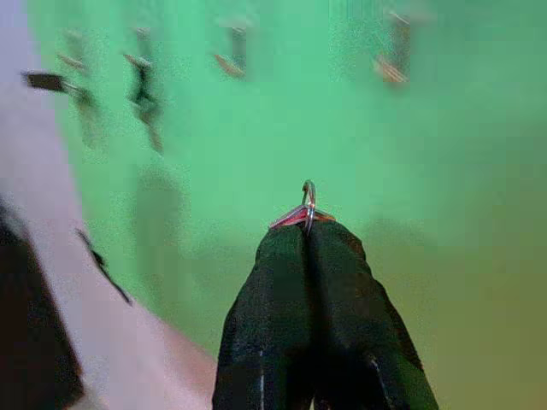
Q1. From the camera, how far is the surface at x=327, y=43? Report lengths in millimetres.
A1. 147 mm.

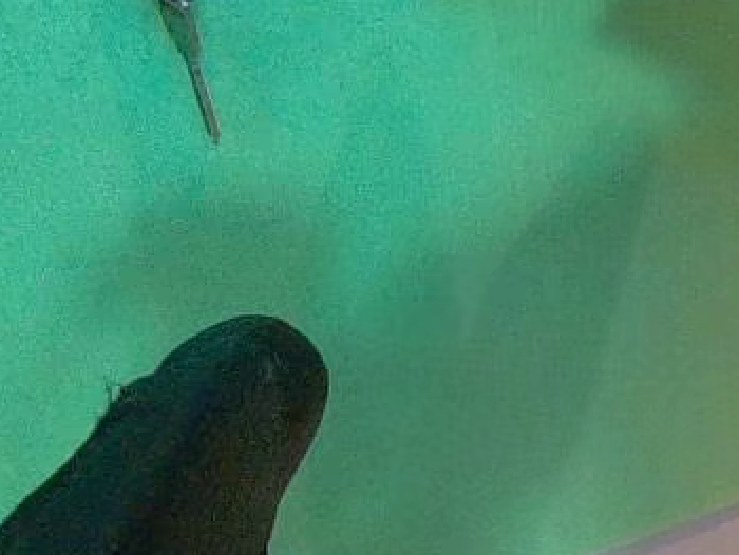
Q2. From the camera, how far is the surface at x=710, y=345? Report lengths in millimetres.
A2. 310 mm.

